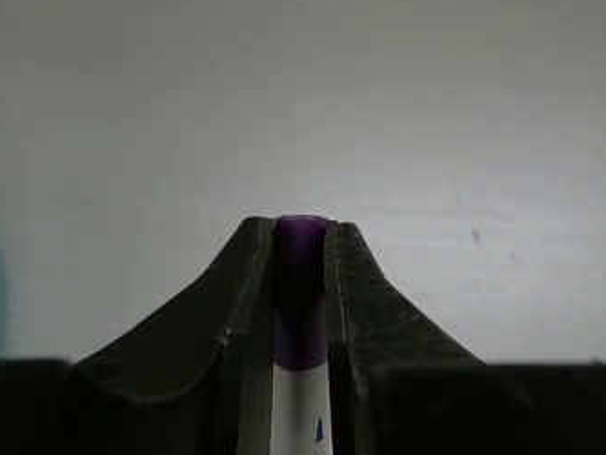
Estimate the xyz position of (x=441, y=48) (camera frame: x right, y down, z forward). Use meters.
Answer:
(0.065, -0.084, 0.327)

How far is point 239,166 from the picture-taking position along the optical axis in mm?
309

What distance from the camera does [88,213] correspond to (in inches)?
11.81

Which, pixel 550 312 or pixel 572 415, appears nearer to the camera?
pixel 572 415

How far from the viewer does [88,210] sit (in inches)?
11.82

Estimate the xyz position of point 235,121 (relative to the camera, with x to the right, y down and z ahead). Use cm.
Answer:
(-3.0, -4.7, 31.2)

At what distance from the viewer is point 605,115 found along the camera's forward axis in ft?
1.081

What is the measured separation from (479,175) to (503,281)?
4.8 cm

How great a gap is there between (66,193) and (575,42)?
0.246 metres

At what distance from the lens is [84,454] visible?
44 mm

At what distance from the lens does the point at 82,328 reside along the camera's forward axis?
293 millimetres

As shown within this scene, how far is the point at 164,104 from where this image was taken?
0.310m

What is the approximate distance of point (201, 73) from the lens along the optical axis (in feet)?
1.030

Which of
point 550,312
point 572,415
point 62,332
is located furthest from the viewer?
point 550,312

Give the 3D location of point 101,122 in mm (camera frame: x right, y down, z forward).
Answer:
(-87, -45, 306)

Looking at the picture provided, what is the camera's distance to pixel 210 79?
0.314m

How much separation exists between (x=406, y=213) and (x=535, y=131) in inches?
2.93

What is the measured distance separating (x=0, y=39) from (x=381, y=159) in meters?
0.175

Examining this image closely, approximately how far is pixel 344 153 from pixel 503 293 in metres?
0.092

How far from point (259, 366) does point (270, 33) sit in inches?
9.37

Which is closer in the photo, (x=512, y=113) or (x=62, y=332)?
(x=62, y=332)

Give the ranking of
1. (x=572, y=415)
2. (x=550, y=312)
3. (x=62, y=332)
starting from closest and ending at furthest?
1. (x=572, y=415)
2. (x=62, y=332)
3. (x=550, y=312)
